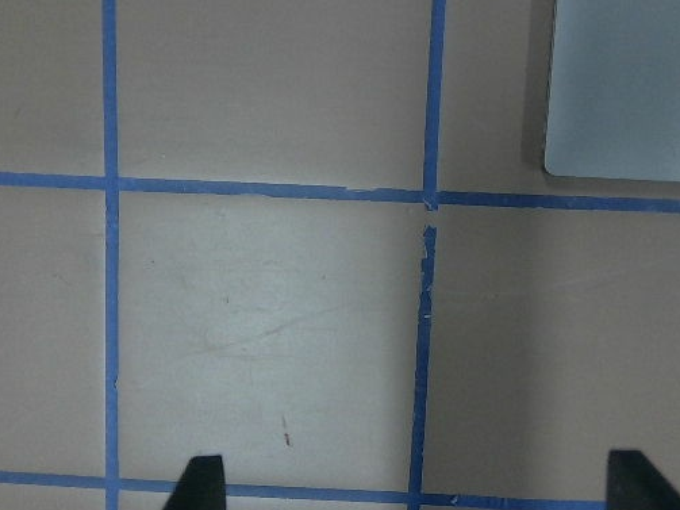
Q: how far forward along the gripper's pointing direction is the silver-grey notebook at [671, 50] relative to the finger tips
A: Approx. 12.1 in.
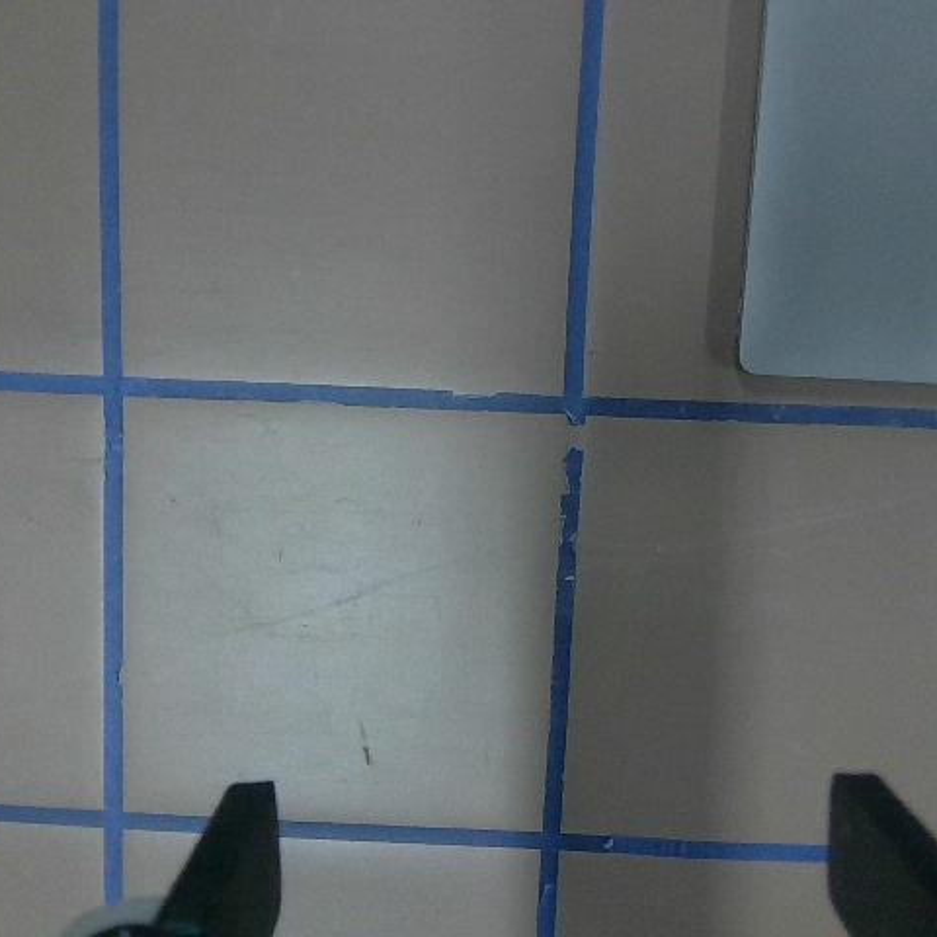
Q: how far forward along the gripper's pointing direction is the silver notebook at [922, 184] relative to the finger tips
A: Approx. 12.1 in.
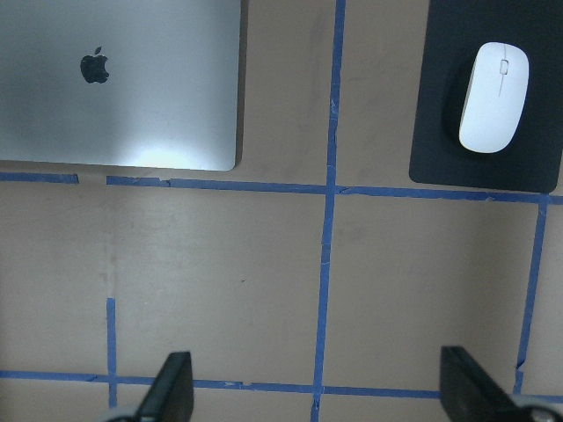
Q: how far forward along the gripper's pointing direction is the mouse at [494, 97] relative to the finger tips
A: Approx. 10.8 in.
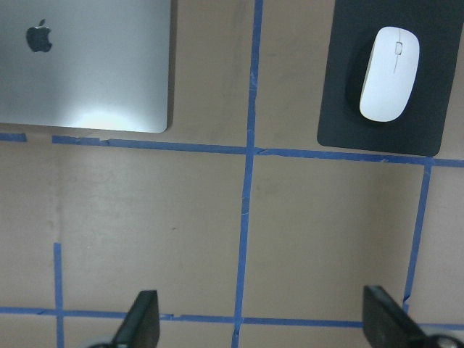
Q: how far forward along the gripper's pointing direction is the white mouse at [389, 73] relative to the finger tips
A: Approx. 10.2 in.
